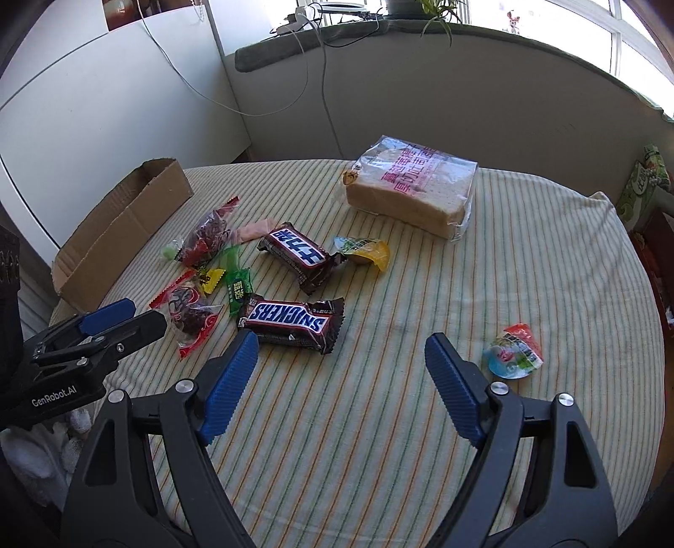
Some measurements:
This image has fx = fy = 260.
Q1. Which of the striped cloth located at 379,422 and the yellow jelly cup located at 367,251 is the camera farther from?
A1. The yellow jelly cup.

Q2. Which is the closer of the two, point 518,232 or point 525,367?
A2. Point 525,367.

Q3. Estimate depth: point 224,218. Report lengths in centimetres.
A3. 28.0 centimeters.

Q4. Which of these is closer to the viewer: point 367,387 or point 372,143?
A4. Point 367,387.

Q5. What is the distance between the camera and point 489,127? Report lengths in centimetres.
A5. 46.3 centimeters.

Q6. Estimate the camera's range to point 152,201. Report lengths in centimetres.
A6. 27.5 centimeters.

